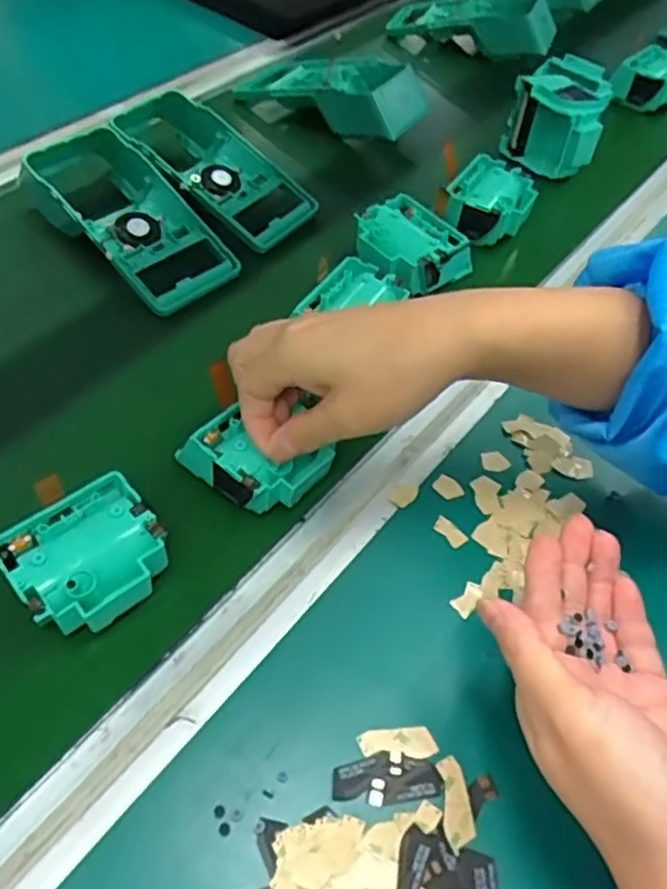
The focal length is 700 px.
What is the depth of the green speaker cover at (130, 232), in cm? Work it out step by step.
Opposite edges: (56, 142), (199, 299)
Real span: about 16.3 cm
Span in the image = sqrt((199 - 56)^2 + (299 - 142)^2) = 212 px
Distance from the camera = focal length * real span / span in the image = 700 * 16.3 / 212 = 53.8 cm
